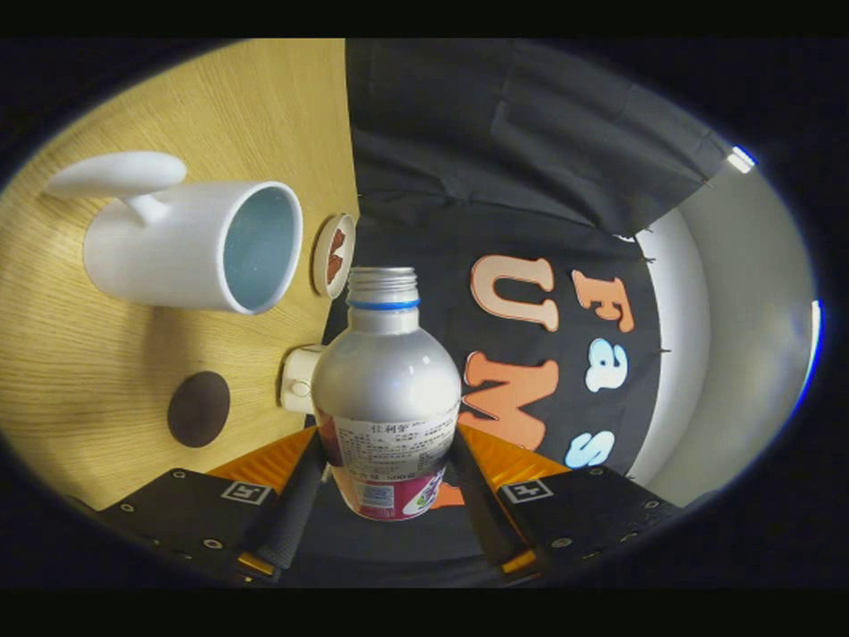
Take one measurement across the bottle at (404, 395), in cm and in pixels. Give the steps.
Real size ≈ 6.0 cm
Edges: (312, 380), (458, 404)
Apparent size = √((458 - 312)² + (404 - 380)²) = 148 px
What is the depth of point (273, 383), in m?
0.442
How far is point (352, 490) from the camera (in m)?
0.125
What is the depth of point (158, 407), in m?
0.176
